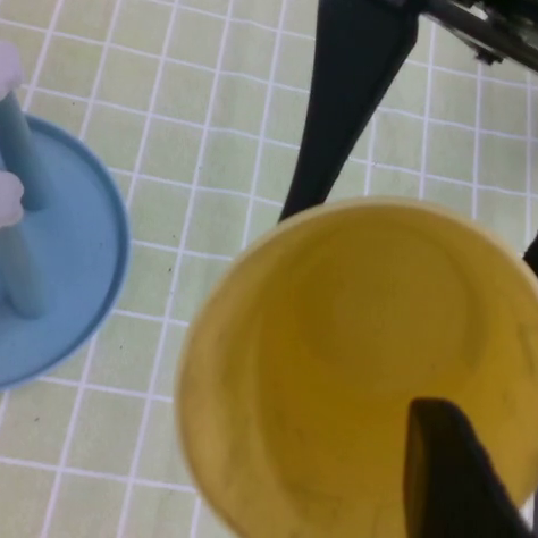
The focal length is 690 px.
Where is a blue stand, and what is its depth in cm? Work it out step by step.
Position in the image: (10, 129)
Edge pixels: (2, 159), (33, 146)
Span in the image = sqrt((33 - 2)^2 + (159 - 146)^2) = 34 px
True span ≈ 2.0 cm
Distance from the camera = focal length * true span / span in the image = 690 * 2.0 / 34 = 40.6 cm
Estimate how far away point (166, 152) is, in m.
0.490
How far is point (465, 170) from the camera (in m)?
0.527
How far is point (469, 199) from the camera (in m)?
0.518
